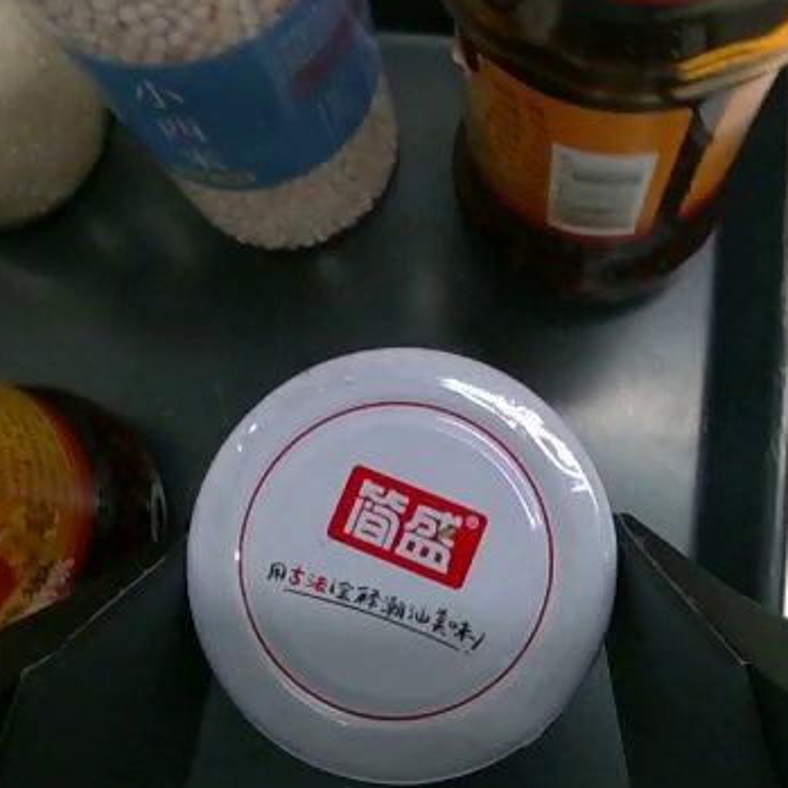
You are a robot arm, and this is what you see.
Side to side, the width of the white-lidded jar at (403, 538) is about 58 millimeters.
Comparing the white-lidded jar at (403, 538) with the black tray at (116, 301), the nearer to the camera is the white-lidded jar.
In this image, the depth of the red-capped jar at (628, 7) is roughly 106 millimeters.
